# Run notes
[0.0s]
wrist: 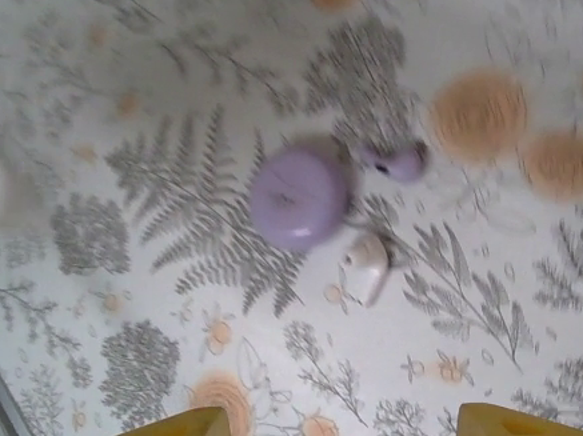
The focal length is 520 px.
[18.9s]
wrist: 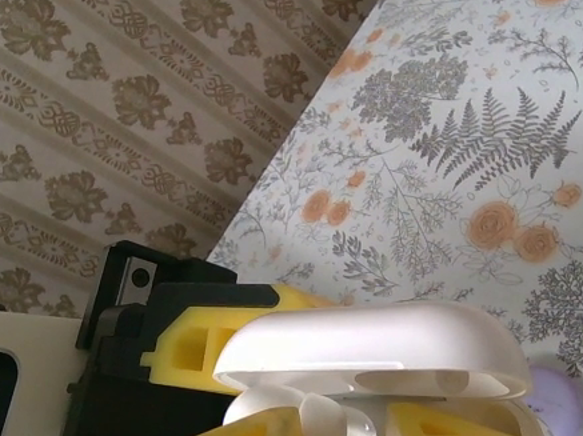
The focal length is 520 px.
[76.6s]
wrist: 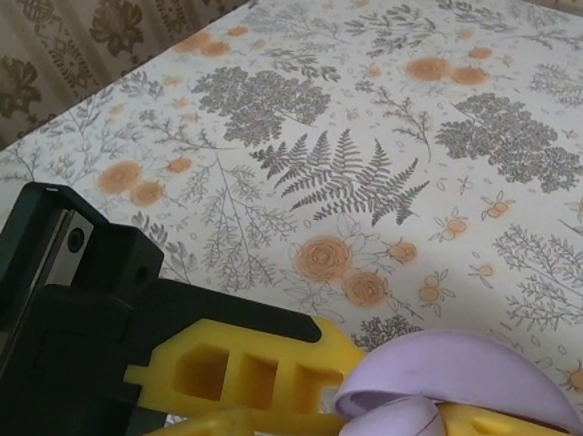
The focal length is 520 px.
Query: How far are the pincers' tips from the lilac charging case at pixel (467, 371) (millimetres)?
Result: 24 millimeters
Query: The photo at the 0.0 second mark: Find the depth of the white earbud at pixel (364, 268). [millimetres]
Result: 235 millimeters
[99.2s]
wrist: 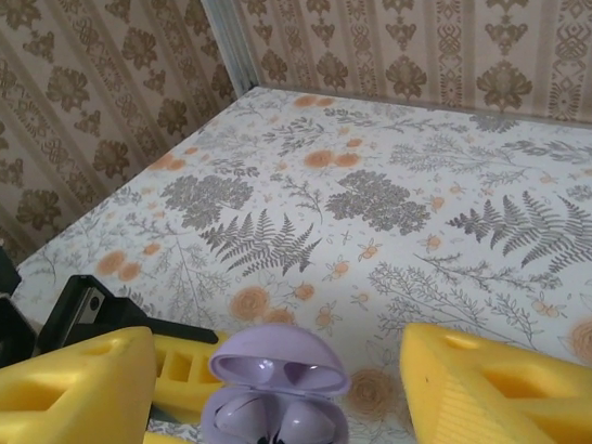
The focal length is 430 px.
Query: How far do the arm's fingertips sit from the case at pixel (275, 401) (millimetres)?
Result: 59 millimeters
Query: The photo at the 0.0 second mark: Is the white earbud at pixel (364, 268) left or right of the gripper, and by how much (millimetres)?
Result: Right: 12 millimeters
